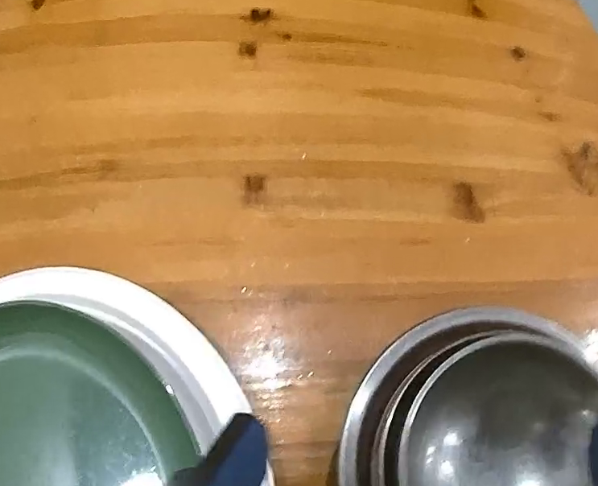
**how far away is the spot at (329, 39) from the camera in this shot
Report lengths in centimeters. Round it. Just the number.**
38

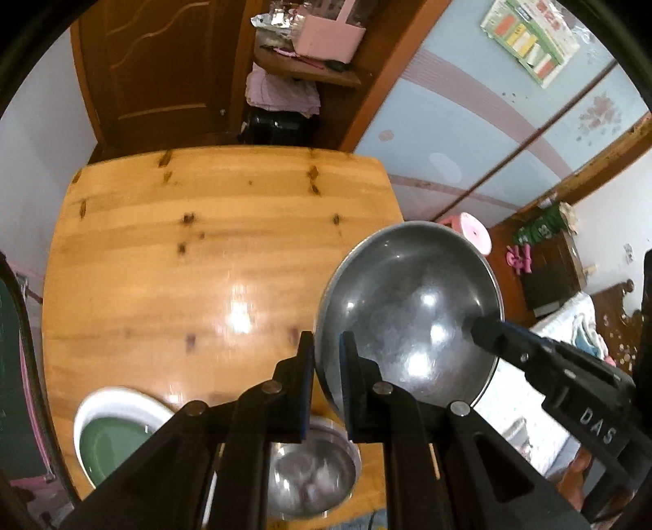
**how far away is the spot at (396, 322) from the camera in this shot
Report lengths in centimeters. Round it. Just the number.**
14

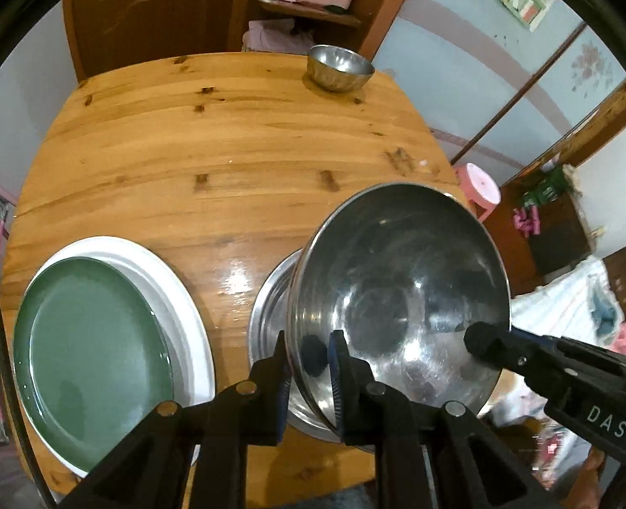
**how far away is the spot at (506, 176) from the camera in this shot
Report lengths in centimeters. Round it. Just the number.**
145

